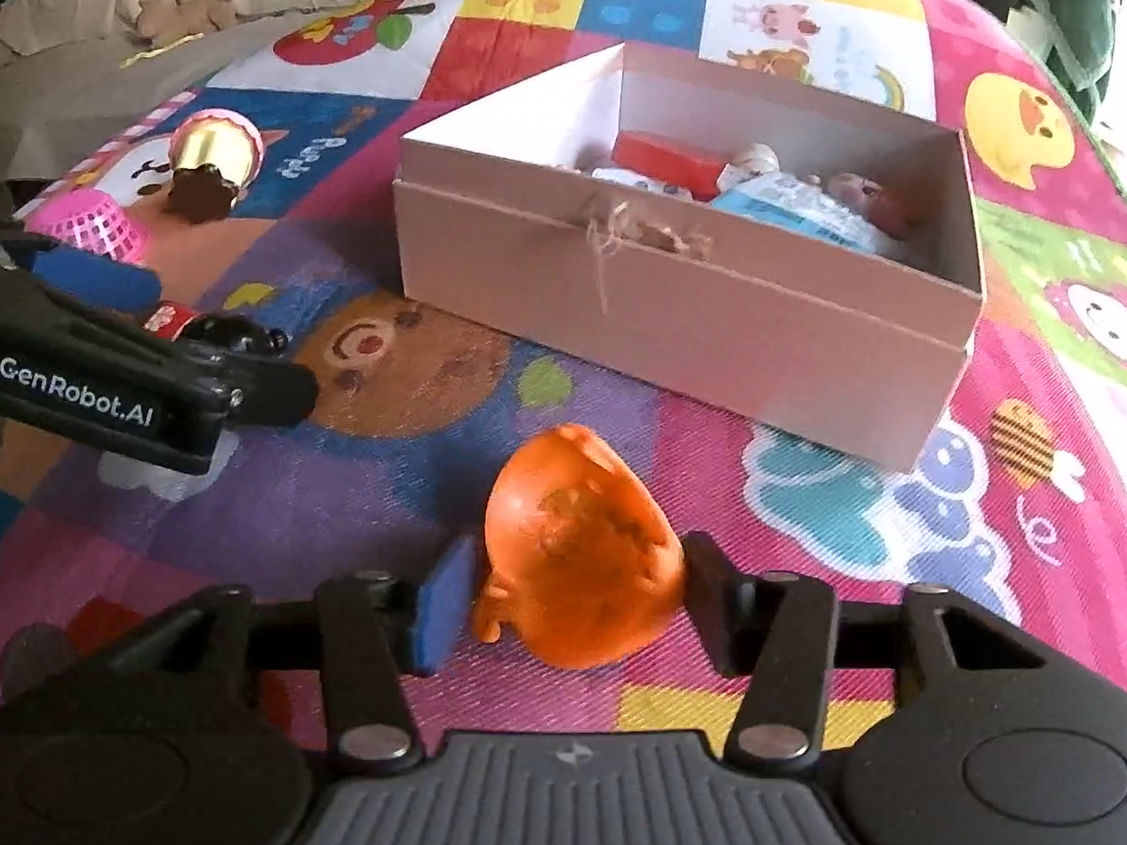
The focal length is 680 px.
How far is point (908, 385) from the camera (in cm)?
17.9
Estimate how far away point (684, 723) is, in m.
0.14
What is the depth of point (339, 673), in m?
0.07
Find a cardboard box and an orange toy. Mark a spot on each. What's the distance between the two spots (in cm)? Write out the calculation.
Cardboard box: at (838, 347), depth ~ 18.4 cm
Orange toy: at (588, 566), depth ~ 12.3 cm
Gap in the image plane ~ 8.6 cm
Depth gap = 18.4 - 12.3 = 6.1 cm
Total distance = sqrt(gap in the image plane**2 + depth gap**2) = sqrt(8.6**2 + 6.1**2) = 10.5 cm
